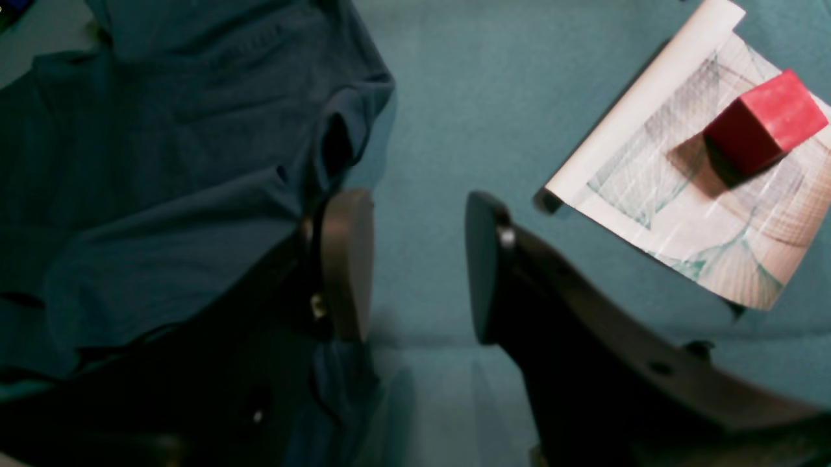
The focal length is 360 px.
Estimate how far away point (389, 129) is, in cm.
21.6
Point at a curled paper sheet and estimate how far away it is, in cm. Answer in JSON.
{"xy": [682, 195], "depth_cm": 17.7}
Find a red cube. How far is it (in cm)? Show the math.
Location: (767, 123)
Edge pixels: (743, 93), (784, 153)
Apparent size = √((784 − 743)² + (153 − 93)²) = 73 px
True size ≈ 3.1 cm
Depth = focal length × true size / apparent size = 360 × 3.1 / 73 = 15.3 cm
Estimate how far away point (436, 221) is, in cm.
19.7
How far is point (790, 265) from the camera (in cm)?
16.3
